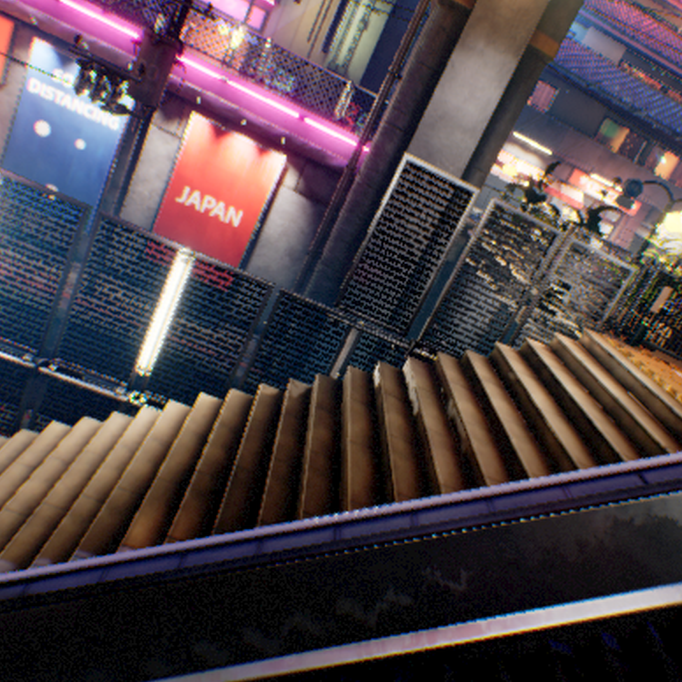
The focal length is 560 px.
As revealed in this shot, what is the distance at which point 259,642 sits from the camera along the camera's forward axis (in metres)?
4.20

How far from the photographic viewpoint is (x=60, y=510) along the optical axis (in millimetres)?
6596

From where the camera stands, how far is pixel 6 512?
661cm

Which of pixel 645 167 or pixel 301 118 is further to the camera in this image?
pixel 645 167

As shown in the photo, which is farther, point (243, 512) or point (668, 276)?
point (668, 276)

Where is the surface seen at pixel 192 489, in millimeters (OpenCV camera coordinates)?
(-1525, 1542, 6169)

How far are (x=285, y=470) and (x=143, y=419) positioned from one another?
2.88m

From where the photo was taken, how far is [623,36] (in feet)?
82.7

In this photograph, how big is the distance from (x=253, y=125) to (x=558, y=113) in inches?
673

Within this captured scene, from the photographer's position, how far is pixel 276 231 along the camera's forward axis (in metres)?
17.2

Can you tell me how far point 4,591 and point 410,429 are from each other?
13.1 ft

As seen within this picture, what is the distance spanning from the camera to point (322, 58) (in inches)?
1050

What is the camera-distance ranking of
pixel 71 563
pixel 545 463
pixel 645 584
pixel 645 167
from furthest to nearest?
pixel 645 167 → pixel 545 463 → pixel 71 563 → pixel 645 584

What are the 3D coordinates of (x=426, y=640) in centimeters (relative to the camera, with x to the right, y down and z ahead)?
(64, 215, 414)

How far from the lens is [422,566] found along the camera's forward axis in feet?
13.0

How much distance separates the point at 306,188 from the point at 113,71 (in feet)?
21.2

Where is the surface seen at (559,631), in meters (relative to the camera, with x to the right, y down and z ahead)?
(1.64, 2.15, 4.17)

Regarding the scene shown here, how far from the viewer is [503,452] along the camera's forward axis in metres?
5.88

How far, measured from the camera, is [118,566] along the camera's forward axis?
4.31 meters

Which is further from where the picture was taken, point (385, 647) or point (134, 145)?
point (134, 145)

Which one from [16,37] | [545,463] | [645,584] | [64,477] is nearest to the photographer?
[645,584]

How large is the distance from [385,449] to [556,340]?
3304 millimetres

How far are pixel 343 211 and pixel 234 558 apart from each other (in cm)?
1185
